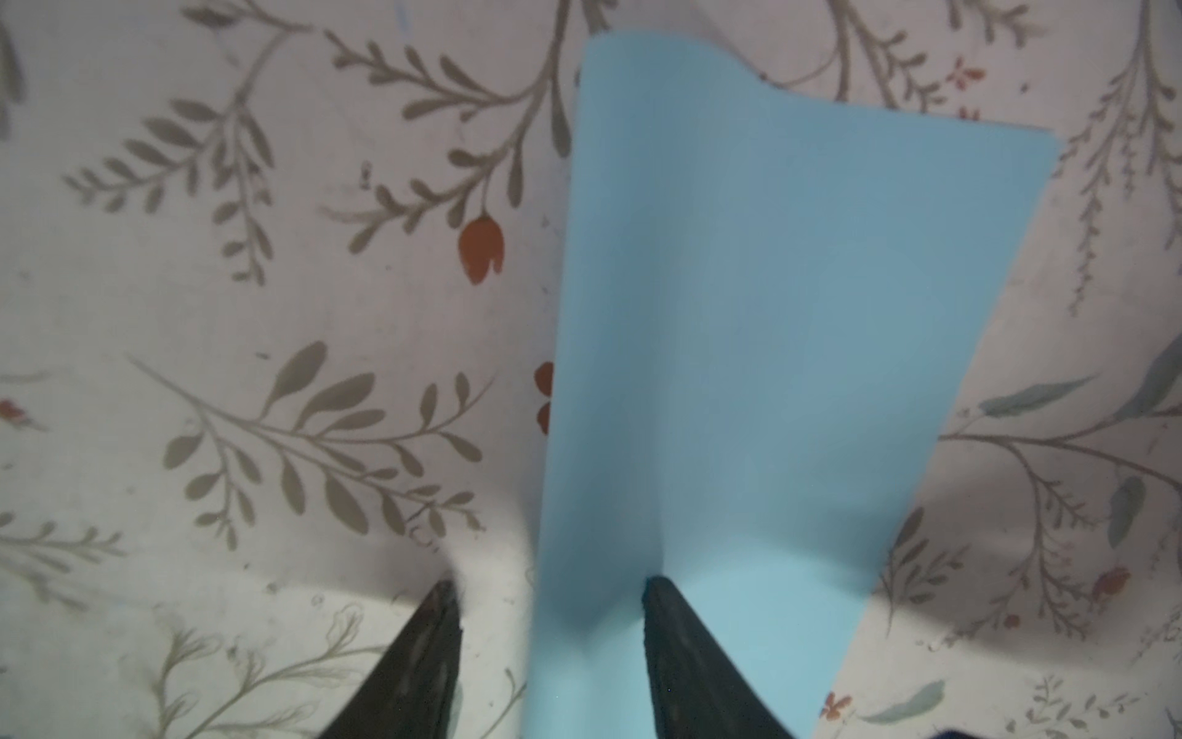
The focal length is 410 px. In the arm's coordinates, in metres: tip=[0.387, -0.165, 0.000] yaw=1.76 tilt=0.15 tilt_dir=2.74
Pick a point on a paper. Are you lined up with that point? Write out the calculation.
Paper: at (767, 351)
Spot straight below the gripper: (551, 589)
Error right in the picture: about 0.044 m
Error up in the picture: about 0.054 m
Picture right, in the arm's axes = (cos(yaw), sin(yaw)) = (cos(1.76), sin(1.76)) = (-0.188, 0.982)
Picture up, in the arm's axes = (-sin(yaw), cos(yaw)) = (-0.982, -0.188)
Move = error right * picture right + error up * picture up = 0.044 * (-0.188, 0.982) + 0.054 * (-0.982, -0.188) = (-0.061, 0.033) m
Target = tip + move = (0.387, -0.165) + (-0.061, 0.033) = (0.326, -0.132) m
Length of the move = sqrt((-0.061)^2 + 0.033^2) = 0.069 m
Lined up (within 0.02 m)? 0.069 >= 0.02, so no
